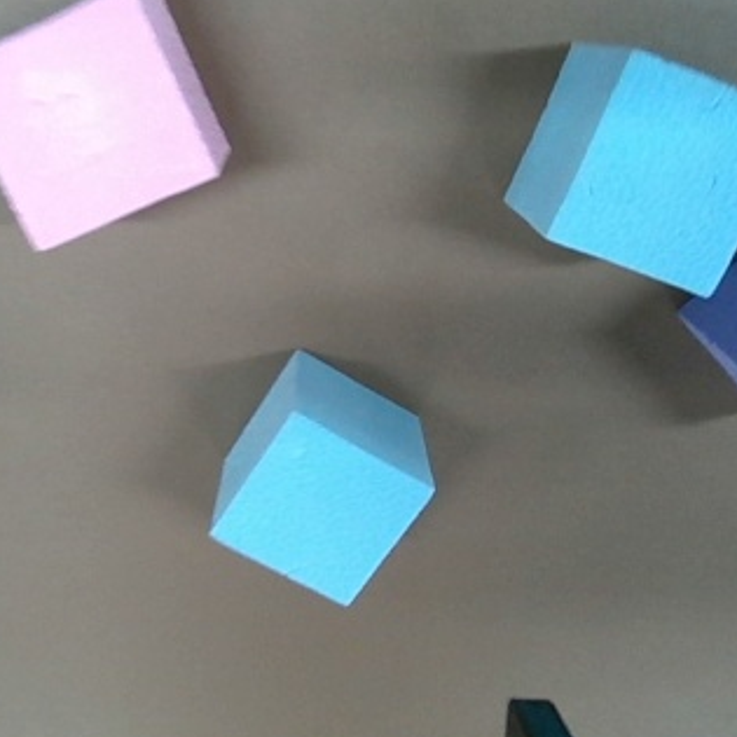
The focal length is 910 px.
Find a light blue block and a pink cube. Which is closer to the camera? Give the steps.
Light blue block: at (326, 478), depth ≈ 32.2 cm
Pink cube: at (87, 111), depth ≈ 27.2 cm
Comparison: 27.2 < 32.2
Answer: pink cube
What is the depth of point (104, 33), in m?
0.263
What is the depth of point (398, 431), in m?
0.353
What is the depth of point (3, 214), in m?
0.344
